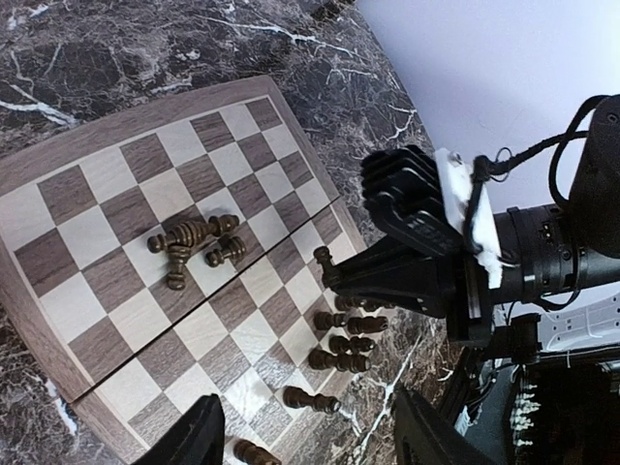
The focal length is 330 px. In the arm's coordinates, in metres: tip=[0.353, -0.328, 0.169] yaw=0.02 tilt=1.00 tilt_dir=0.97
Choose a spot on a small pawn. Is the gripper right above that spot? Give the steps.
Small pawn: pixel (233, 251)
Going straight down, the gripper lands at: (171, 374)
Gap right in the image ≈ 0.037 m
Gap up in the image ≈ 0.084 m
Image right, in the arm's axes = (cos(yaw), sin(yaw)) = (cos(0.02), sin(0.02)) = (1.000, 0.020)
Image up, in the arm's axes = (-sin(yaw), cos(yaw)) = (-0.020, 1.000)
Move = gap right · image right + gap up · image up = 0.037 · (1.000, 0.020) + 0.084 · (-0.020, 1.000) = (0.035, 0.085) m
New position = tip + move = (0.353, -0.328) + (0.035, 0.085) = (0.388, -0.243) m
Distance to move = √(0.035² + 0.085²) = 0.092 m
Lined up (within 0.02 m)? 0.092 ≥ 0.02, so no
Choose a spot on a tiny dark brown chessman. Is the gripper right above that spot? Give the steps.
Tiny dark brown chessman: pixel (295, 397)
Going straight down, the gripper lands at: (171, 374)
Gap right in the image ≈ 0.092 m
Gap up in the image ≈ -0.019 m
Image right, in the arm's axes = (cos(yaw), sin(yaw)) = (cos(0.02), sin(0.02)) = (1.000, 0.020)
Image up, in the arm's axes = (-sin(yaw), cos(yaw)) = (-0.020, 1.000)
Move = gap right · image right + gap up · image up = 0.092 · (1.000, 0.020) + (-0.019) · (-0.020, 1.000) = (0.092, -0.017) m
New position = tip + move = (0.353, -0.328) + (0.092, -0.017) = (0.445, -0.345) m
Distance to move = √(0.092² + (-0.017)²) = 0.094 m
Lined up (within 0.02 m)? 0.094 ≥ 0.02, so no
